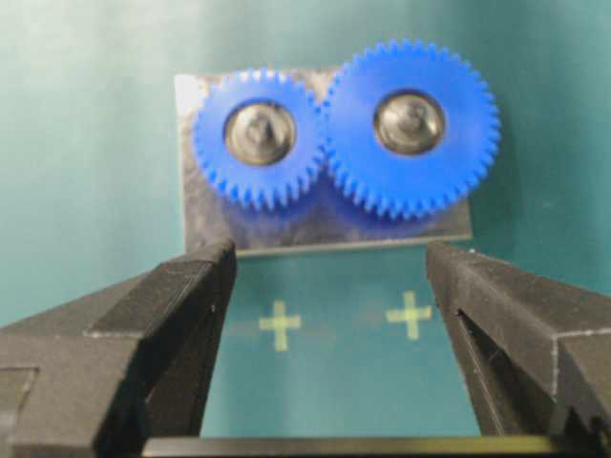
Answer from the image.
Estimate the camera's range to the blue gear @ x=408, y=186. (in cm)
28.6 centimetres
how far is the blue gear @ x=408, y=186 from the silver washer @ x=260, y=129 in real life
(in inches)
2.9 inches
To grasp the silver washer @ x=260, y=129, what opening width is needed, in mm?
33 millimetres
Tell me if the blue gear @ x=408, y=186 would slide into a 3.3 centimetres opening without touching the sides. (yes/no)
No
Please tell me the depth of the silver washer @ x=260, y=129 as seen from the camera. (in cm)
28.3 centimetres
